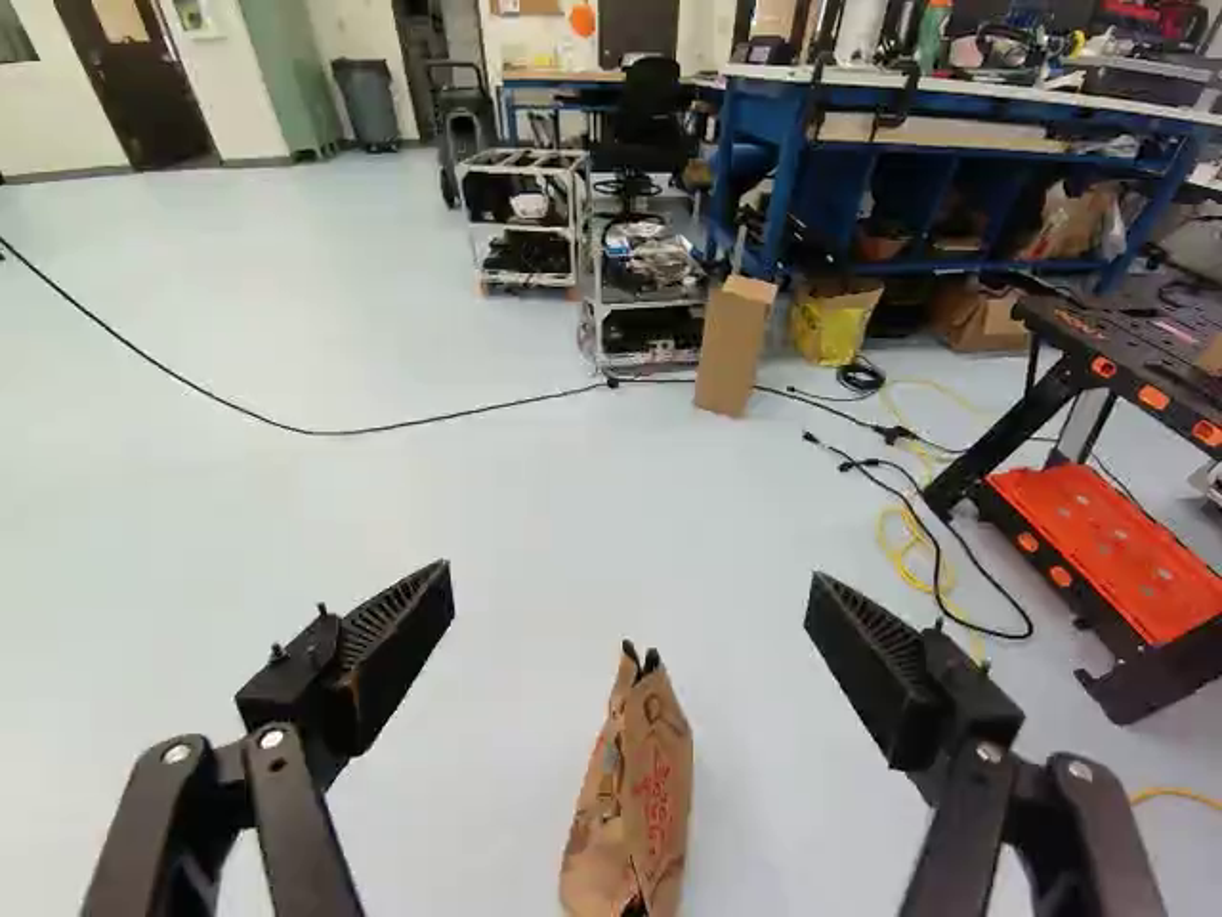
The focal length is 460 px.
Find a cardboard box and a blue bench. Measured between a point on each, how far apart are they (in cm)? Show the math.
Cardboard box: pixel (734, 344), depth ≈ 156.1 cm
Blue bench: pixel (953, 151), depth ≈ 150.2 cm
Difference across the image ≈ 97.9 cm
Depth difference = 156.1 − 150.2 = 5.9 cm
Total distance = √(difference across the image² + depth difference²) = √(97.9² + 5.9²) = 98.1 cm
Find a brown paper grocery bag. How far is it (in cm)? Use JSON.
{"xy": [642, 803], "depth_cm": 60.4}
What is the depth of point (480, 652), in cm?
102.0
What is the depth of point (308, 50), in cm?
458.7
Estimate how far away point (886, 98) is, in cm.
134.8
